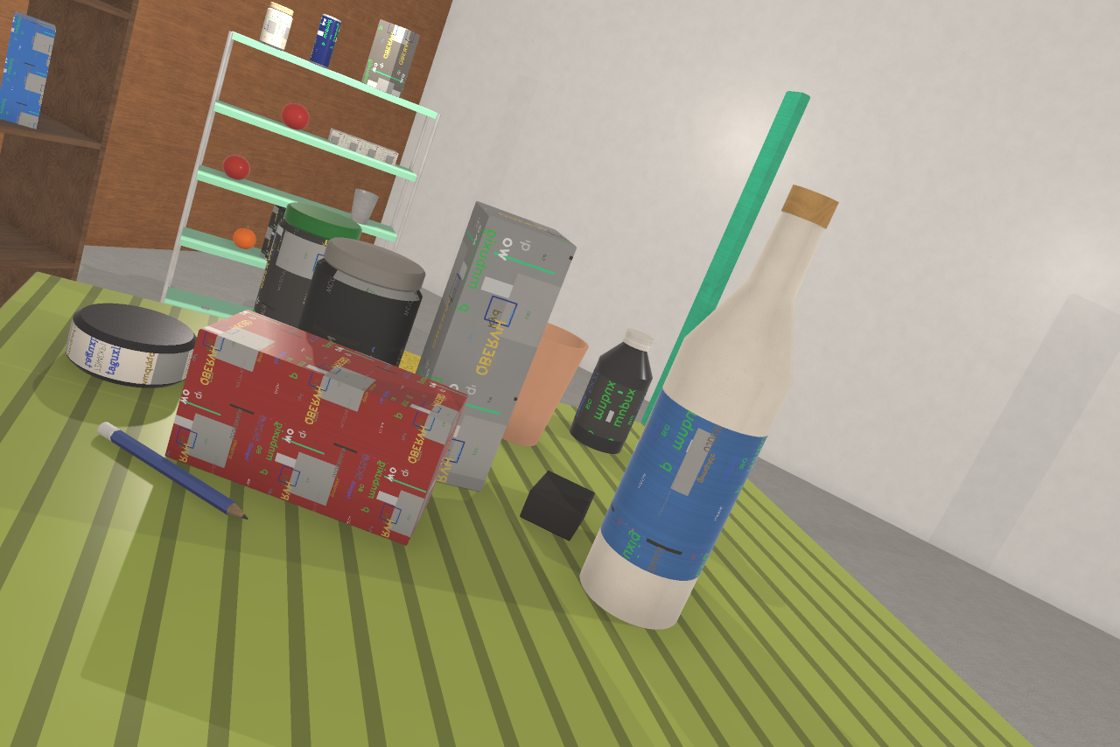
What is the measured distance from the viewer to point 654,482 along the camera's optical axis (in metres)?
0.511

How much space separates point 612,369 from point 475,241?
277 millimetres

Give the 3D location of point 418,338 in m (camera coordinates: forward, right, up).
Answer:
(3.578, -0.640, 0.157)

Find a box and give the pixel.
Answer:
[314,423]

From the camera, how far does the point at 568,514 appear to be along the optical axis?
604 millimetres

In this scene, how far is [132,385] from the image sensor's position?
573 millimetres

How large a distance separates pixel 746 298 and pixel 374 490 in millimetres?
266

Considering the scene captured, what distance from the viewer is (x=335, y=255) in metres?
0.578

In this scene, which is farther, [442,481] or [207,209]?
[207,209]

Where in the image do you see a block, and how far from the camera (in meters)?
(557, 505), 0.604 meters

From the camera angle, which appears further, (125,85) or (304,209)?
(125,85)

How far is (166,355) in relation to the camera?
1.894 feet

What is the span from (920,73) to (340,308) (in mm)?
3575

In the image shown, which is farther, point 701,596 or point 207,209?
point 207,209

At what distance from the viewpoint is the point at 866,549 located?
3194mm

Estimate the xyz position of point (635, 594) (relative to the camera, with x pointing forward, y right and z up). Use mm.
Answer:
(524, 50, -147)

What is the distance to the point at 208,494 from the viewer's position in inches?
18.61

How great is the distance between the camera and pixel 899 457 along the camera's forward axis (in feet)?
11.895
